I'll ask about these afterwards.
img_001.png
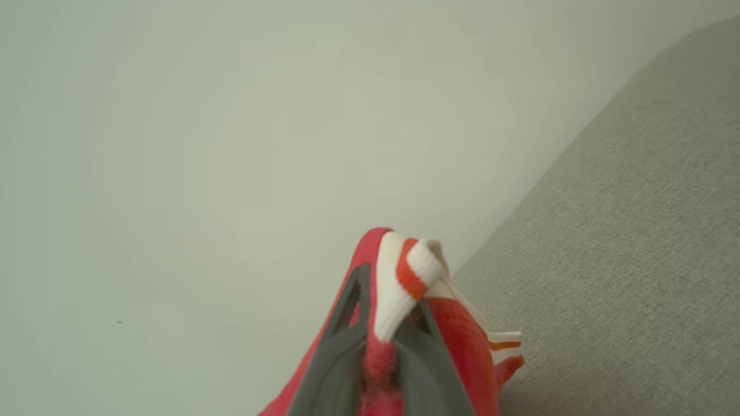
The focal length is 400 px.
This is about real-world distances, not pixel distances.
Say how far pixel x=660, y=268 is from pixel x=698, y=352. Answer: roughly 5.8 cm
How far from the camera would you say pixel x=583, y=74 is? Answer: roughly 49.0 cm
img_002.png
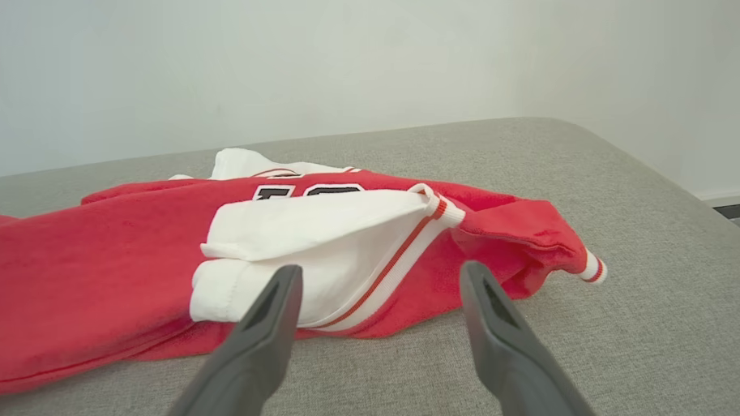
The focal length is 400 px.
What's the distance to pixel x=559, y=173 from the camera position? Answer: roughly 35.7 cm
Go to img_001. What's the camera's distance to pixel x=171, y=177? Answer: roughly 49.7 cm
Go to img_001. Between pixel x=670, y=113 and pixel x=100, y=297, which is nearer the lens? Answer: pixel x=670, y=113
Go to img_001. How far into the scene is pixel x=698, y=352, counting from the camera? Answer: roughly 16.7 cm
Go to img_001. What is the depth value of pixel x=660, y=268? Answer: roughly 21.3 cm
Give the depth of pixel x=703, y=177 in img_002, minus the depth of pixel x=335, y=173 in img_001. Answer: 25.4 cm
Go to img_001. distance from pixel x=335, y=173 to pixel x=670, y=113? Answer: roughly 34.1 cm
